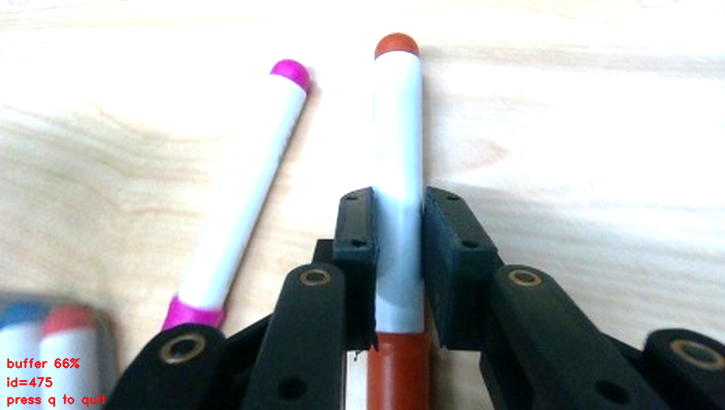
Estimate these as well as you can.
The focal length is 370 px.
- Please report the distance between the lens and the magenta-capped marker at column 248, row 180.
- I'd say 123 millimetres.
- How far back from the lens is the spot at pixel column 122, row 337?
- 140 millimetres.
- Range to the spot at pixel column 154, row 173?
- It's roughly 154 millimetres from the lens.
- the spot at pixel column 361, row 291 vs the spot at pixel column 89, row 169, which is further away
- It's the spot at pixel column 89, row 169.
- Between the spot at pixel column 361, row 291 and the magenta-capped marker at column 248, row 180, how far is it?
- 65 millimetres
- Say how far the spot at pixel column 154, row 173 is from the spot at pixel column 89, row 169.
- 37 millimetres or so.
